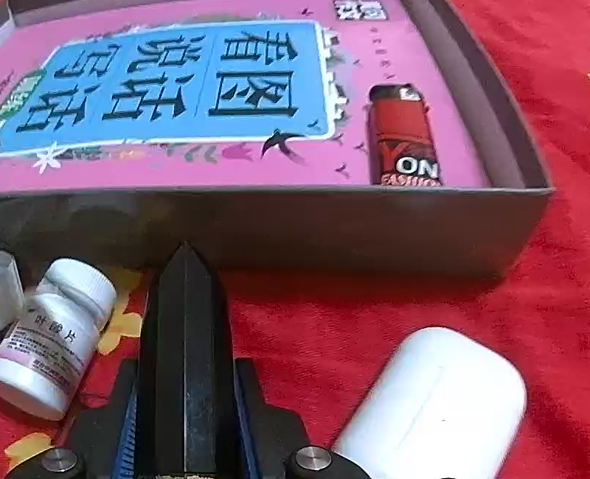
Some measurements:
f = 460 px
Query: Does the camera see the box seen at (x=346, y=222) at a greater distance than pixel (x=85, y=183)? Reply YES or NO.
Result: NO.
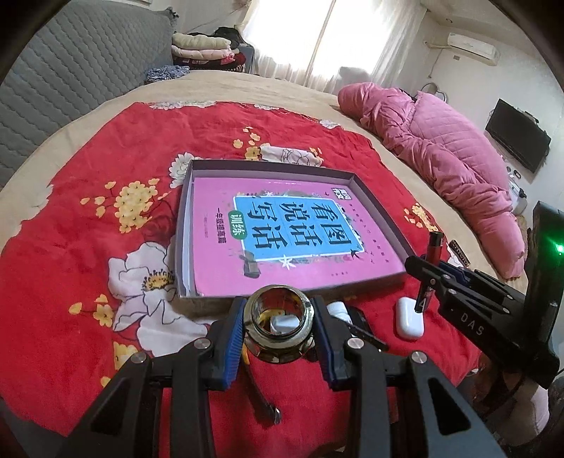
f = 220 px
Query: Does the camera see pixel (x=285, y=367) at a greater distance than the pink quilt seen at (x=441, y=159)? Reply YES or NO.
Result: NO.
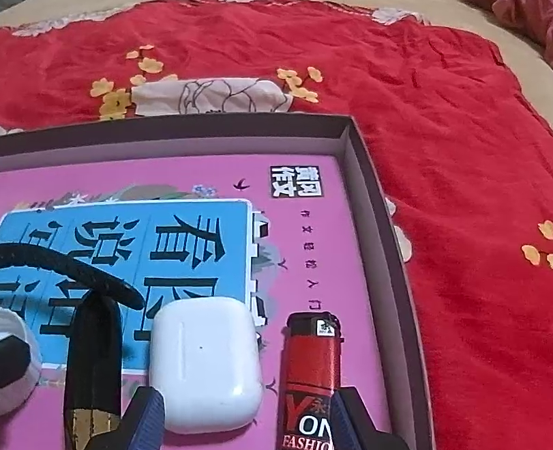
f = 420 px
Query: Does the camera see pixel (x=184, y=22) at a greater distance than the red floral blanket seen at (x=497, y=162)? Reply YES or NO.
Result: YES.
